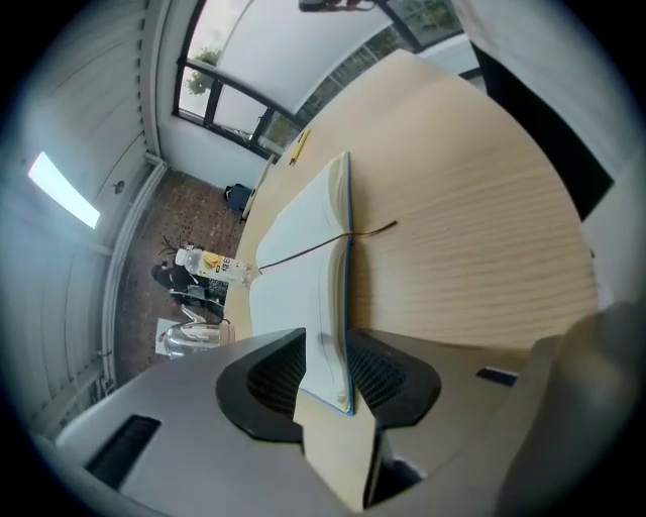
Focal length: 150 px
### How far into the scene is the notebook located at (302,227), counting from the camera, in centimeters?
I'd estimate 17.3 cm.

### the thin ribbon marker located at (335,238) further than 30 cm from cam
no

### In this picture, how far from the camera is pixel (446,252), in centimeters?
Its depth is about 7.8 cm.

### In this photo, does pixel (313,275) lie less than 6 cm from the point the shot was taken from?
no

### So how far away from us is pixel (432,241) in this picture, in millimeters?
The camera is 87 mm from pixel (432,241).

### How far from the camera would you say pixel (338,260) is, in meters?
0.131 m, roughly.

